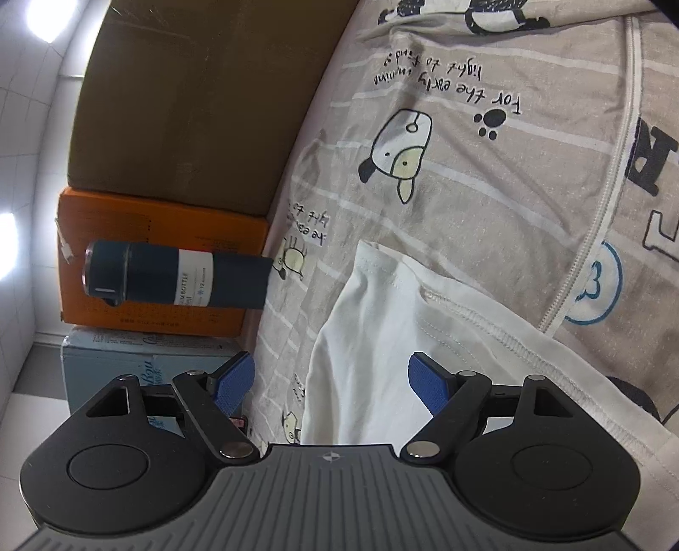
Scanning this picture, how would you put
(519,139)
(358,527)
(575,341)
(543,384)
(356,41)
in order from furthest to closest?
1. (356,41)
2. (519,139)
3. (575,341)
4. (543,384)
5. (358,527)

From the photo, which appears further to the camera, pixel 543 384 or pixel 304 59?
pixel 304 59

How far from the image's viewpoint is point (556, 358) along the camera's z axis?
10.3 cm

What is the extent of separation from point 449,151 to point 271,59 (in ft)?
0.852

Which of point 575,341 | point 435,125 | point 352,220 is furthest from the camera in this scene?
point 352,220

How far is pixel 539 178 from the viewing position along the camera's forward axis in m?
0.115

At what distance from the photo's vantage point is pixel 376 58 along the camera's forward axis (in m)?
0.230

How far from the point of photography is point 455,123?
0.157 metres

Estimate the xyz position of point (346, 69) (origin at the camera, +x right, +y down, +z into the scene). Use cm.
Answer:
(1.8, -21.9, 27.7)

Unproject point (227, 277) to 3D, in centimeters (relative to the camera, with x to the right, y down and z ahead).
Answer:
(-11.2, -0.1, 33.9)

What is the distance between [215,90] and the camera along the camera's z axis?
0.293m

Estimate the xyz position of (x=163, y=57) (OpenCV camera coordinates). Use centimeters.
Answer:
(-17.8, -23.8, 24.3)

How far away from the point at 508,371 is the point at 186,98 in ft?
1.240

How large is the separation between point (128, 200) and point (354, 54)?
304 millimetres

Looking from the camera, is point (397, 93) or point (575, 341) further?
point (397, 93)

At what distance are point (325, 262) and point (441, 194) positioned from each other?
9.7cm

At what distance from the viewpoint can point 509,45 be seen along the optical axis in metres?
0.119

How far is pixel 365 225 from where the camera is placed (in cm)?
20.8

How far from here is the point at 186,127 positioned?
1.002ft

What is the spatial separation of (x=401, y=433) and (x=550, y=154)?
17.1cm

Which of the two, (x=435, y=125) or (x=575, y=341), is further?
(x=435, y=125)

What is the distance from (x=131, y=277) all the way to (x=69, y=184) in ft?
0.518

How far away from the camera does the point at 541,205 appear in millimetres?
115
